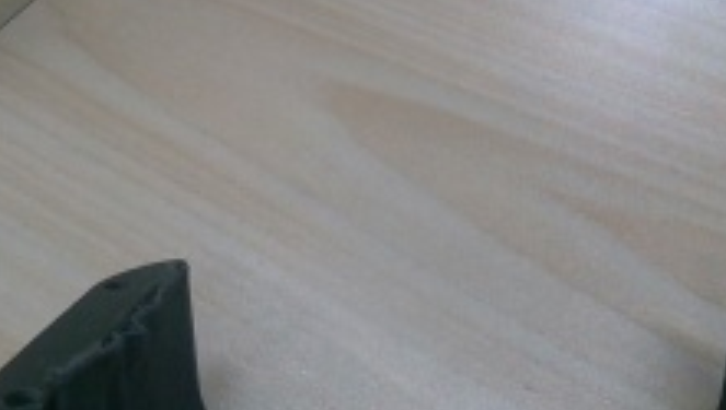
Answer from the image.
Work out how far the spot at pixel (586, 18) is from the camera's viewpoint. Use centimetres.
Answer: 14.4
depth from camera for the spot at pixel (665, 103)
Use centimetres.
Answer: 13.1
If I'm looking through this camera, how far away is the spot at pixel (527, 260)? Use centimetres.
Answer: 11.5
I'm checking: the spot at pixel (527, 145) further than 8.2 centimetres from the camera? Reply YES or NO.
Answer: YES
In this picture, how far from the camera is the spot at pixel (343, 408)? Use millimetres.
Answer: 103
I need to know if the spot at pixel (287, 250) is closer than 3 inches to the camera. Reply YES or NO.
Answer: NO
